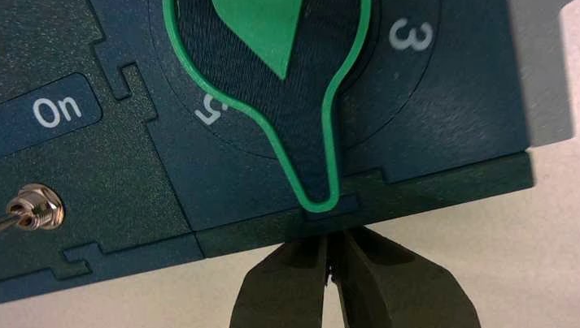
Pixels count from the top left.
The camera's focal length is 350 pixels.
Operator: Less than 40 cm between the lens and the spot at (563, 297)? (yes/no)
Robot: Yes
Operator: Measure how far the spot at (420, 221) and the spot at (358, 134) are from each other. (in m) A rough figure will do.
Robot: 0.10 m
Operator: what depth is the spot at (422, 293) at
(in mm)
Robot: 73 mm
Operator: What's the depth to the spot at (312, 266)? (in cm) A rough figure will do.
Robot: 9 cm
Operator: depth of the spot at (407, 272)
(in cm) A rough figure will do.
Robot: 8 cm
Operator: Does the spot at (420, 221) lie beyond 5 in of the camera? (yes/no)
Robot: Yes
